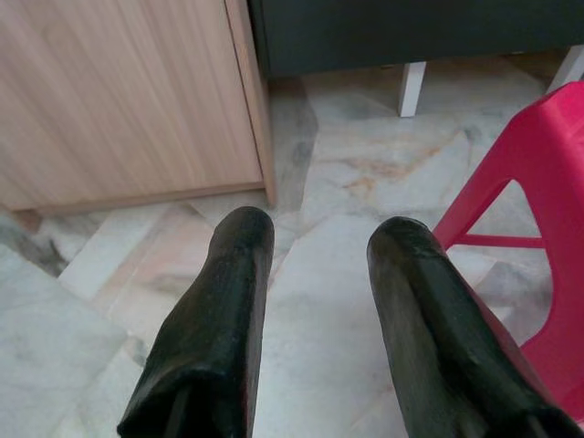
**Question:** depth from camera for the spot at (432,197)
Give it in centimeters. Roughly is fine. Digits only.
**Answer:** 83

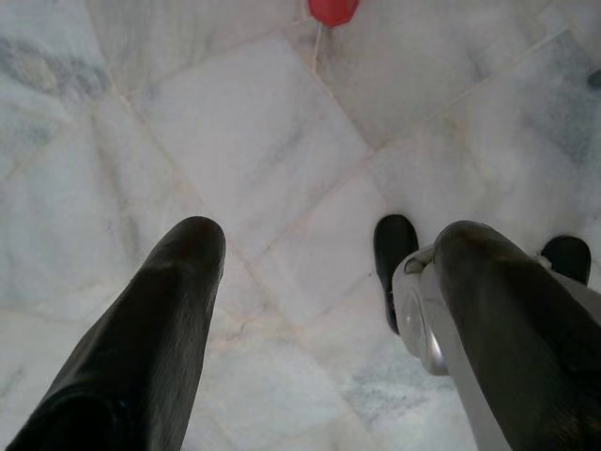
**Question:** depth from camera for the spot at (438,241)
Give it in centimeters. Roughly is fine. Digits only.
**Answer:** 11

